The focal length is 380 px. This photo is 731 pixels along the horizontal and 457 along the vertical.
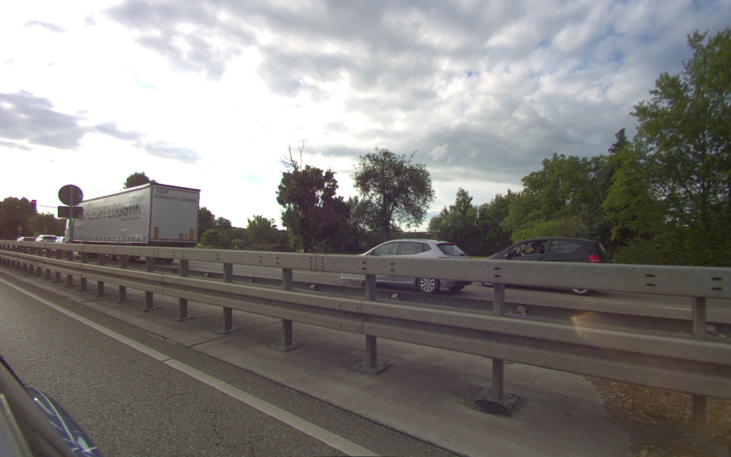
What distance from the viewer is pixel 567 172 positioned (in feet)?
149

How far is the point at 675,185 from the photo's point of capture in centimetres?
1555

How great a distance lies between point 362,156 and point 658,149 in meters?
14.0

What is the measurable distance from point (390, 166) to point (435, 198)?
3.31 metres

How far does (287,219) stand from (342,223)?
4.20m

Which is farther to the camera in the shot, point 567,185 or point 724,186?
point 567,185

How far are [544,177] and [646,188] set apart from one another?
36.2 metres

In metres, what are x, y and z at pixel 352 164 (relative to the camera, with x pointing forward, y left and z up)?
(21.91, 0.41, 3.49)

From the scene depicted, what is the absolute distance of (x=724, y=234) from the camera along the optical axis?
42.5ft

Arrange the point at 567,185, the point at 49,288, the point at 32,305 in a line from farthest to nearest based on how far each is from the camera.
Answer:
1. the point at 567,185
2. the point at 49,288
3. the point at 32,305

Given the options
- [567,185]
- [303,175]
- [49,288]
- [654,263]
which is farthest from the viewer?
[567,185]

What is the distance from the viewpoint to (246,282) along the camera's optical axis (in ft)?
39.6

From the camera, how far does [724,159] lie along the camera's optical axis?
488 inches

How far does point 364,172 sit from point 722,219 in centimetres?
1548

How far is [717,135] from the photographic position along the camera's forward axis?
504 inches

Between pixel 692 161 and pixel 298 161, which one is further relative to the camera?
pixel 298 161

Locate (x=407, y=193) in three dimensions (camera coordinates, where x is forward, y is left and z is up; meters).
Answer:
(22.23, -2.82, 1.93)

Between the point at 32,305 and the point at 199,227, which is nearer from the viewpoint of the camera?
the point at 32,305

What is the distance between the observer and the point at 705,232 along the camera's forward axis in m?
13.3

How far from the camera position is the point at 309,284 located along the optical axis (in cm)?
1148

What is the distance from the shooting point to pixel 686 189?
46.2 feet

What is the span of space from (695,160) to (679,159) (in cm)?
46

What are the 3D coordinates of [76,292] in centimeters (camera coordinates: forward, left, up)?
(941, 702, -158)
